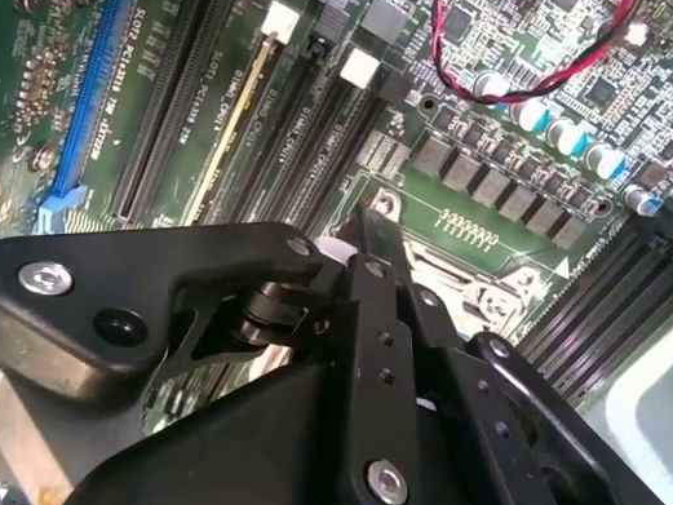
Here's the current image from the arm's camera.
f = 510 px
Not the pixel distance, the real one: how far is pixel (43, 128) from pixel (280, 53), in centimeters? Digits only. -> 5.9
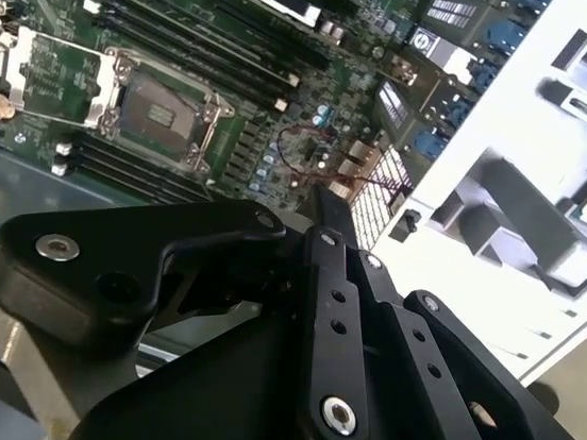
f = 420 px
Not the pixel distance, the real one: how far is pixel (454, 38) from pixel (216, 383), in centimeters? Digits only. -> 21.8
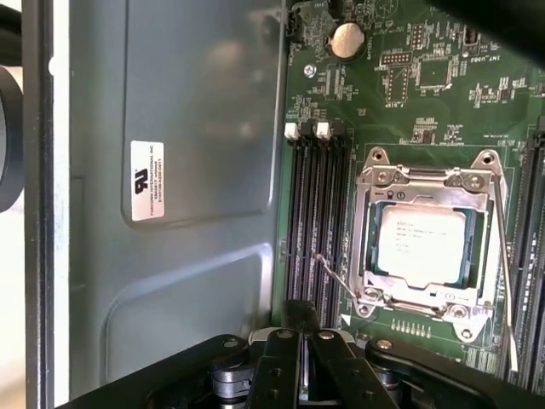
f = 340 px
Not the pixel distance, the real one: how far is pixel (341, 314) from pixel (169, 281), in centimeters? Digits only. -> 11.4
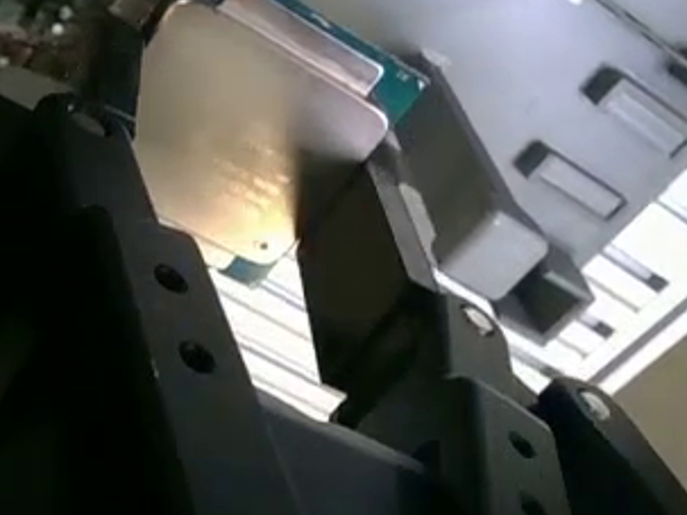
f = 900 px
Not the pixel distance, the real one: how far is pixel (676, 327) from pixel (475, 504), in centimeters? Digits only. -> 49.5
